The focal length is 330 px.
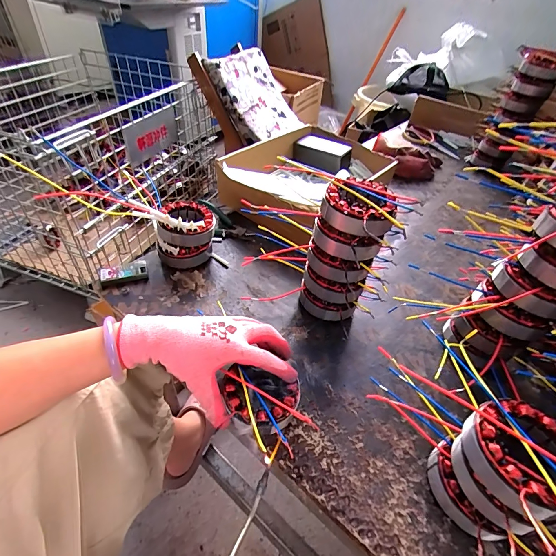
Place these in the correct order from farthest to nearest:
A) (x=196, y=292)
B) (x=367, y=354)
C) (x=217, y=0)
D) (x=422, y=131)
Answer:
(x=217, y=0), (x=422, y=131), (x=196, y=292), (x=367, y=354)

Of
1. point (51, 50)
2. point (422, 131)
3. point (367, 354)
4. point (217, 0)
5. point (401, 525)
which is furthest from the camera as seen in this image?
point (51, 50)

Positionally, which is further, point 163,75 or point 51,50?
point 51,50

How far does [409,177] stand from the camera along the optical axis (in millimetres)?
829

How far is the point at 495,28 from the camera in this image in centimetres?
146.9

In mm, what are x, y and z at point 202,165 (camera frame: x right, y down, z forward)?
(-329, -488, 1425)

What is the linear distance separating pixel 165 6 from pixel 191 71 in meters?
0.596

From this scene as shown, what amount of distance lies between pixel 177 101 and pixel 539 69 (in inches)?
41.30

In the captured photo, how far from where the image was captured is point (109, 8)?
54.29 inches

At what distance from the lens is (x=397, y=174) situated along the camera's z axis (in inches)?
32.21

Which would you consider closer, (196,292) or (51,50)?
(196,292)

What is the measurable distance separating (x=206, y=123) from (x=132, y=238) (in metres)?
0.545

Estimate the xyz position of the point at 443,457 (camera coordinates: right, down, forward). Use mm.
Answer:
(166, 179, 328)

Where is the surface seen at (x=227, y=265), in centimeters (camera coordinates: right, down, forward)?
(-8.4, -2.2, 55.0)

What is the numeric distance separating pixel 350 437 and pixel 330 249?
218 mm

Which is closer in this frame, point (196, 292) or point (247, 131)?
point (196, 292)

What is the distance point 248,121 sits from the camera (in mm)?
1169

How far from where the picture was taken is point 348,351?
0.452 meters

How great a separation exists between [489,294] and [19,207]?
4.059ft

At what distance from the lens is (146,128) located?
1.074 m

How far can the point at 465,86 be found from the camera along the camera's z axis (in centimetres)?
121.7

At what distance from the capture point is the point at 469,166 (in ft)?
3.055

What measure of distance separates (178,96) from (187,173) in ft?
0.877
